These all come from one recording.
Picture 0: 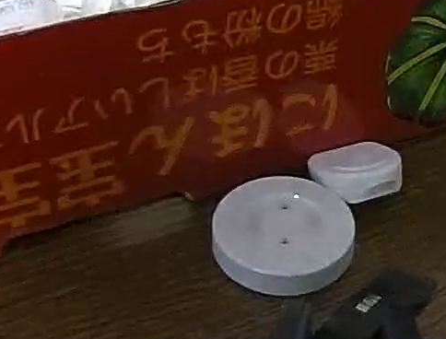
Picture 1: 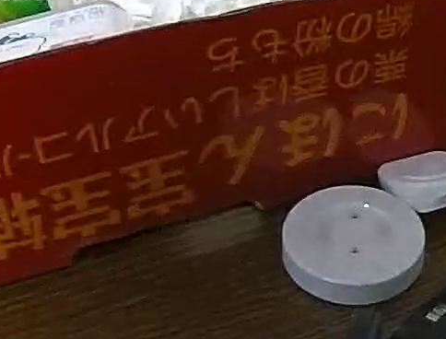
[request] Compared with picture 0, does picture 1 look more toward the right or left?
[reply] Left.
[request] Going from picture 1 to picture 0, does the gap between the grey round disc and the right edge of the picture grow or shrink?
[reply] Grow.
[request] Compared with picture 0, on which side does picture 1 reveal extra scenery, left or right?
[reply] Left.
